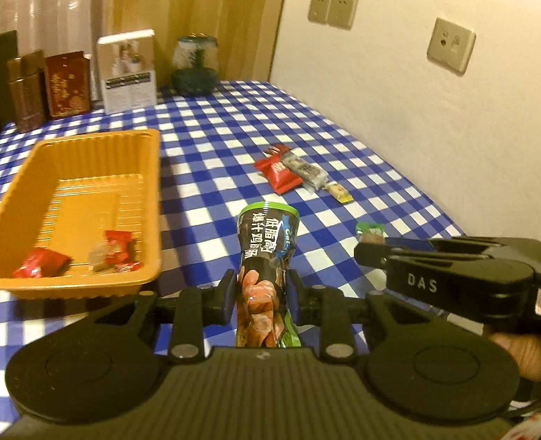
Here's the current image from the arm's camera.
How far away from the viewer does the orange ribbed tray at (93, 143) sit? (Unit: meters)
I'd say 0.322 m.
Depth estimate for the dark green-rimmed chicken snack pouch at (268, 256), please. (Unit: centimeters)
I'd estimate 15.6 cm.
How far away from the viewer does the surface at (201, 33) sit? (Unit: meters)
Maybe 0.597 m.
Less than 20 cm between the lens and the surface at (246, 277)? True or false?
True
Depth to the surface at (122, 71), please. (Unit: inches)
Approximately 18.0 in.
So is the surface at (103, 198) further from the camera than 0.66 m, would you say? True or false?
False
